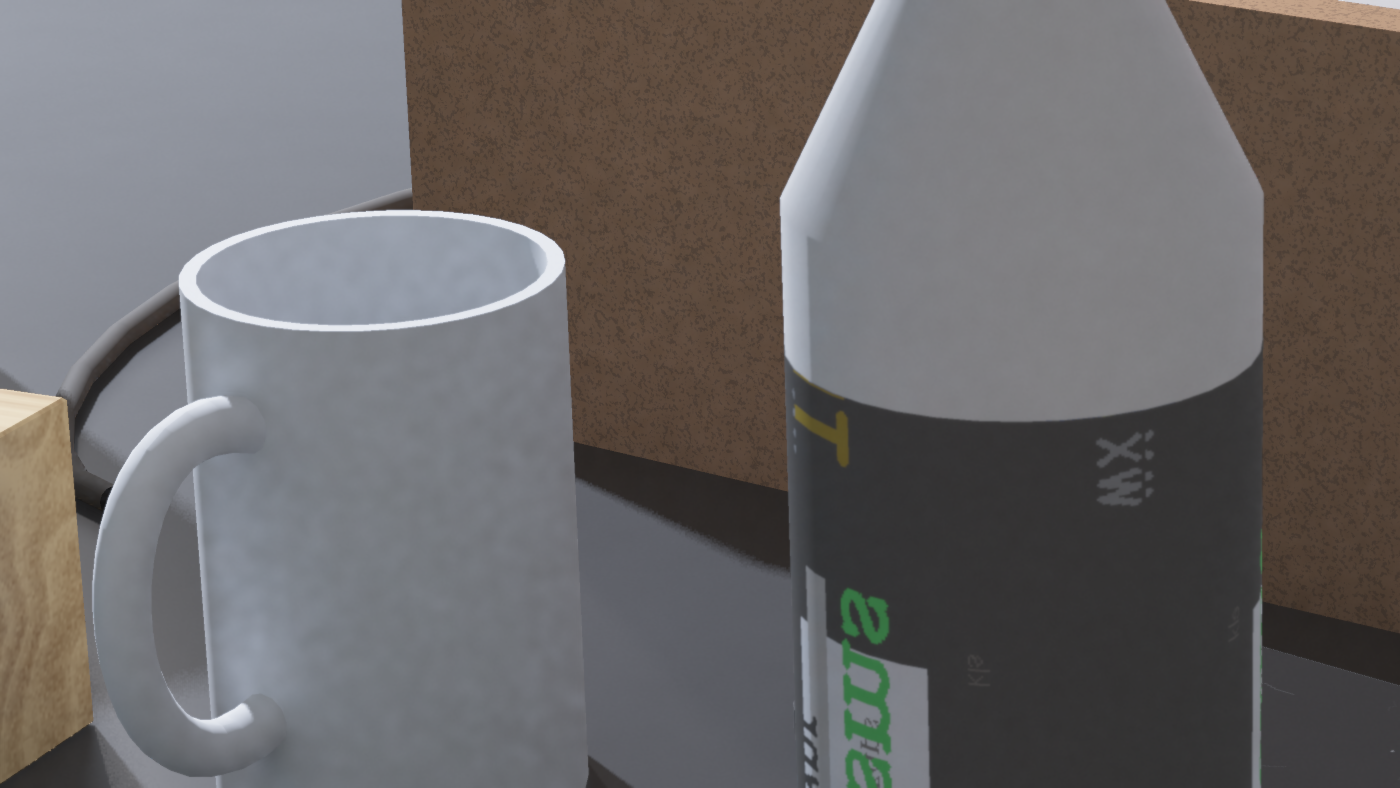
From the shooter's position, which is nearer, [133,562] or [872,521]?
[872,521]

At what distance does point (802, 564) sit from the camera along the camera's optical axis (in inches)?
27.28

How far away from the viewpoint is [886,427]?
2.191 feet

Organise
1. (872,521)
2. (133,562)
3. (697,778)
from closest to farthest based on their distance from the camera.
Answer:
(872,521) → (133,562) → (697,778)

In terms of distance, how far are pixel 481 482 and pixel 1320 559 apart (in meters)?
0.191

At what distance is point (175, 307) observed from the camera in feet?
3.708

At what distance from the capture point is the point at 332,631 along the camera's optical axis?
82.9 centimetres

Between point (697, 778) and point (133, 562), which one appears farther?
point (697, 778)

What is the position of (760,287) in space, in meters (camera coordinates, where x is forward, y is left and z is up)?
(0.996, -0.013, 0.022)

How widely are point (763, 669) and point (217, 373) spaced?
14.5 cm

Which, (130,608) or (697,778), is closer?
(130,608)

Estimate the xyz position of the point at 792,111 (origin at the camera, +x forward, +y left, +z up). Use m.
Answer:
(0.978, -0.019, 0.058)

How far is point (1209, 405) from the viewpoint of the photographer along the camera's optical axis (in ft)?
2.199

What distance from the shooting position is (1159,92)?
26.09 inches

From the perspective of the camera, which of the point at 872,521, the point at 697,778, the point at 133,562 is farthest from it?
the point at 697,778

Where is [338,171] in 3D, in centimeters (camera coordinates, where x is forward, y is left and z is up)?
(123.9, 9.4, 5.8)

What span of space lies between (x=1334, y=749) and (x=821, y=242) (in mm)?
225

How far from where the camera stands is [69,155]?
1.261 metres

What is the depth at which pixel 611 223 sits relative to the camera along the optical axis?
1016mm

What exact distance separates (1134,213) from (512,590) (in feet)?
0.689

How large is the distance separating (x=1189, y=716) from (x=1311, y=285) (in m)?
0.244

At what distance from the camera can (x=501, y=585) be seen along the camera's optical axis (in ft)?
2.734

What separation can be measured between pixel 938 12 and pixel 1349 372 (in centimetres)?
27.3
